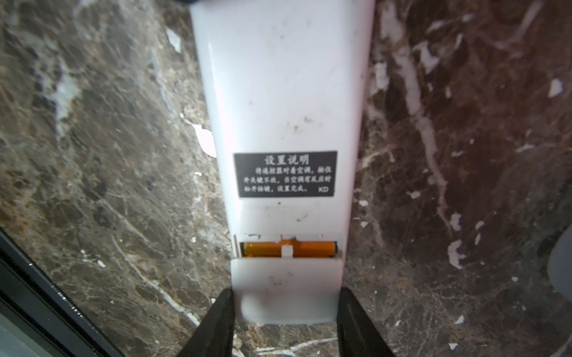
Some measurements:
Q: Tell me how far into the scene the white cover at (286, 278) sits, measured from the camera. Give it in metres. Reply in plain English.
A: Measured from the camera, the white cover at (286, 278) is 0.086 metres away.
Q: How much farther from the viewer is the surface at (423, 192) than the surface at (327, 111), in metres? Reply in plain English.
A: The surface at (423, 192) sits deeper in the scene than the surface at (327, 111), by 0.031 metres.
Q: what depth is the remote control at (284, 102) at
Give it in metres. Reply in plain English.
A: Along the camera's viewing axis, the remote control at (284, 102) is 0.064 metres out.
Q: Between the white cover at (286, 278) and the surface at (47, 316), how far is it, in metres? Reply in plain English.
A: From the surface at (47, 316) to the white cover at (286, 278) it is 0.192 metres.
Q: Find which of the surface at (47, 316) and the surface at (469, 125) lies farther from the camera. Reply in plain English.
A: Of the surface at (47, 316) and the surface at (469, 125), the camera is farther from the surface at (47, 316).
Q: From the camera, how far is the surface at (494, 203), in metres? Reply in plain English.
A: From where the picture was taken, the surface at (494, 203) is about 0.098 metres away.
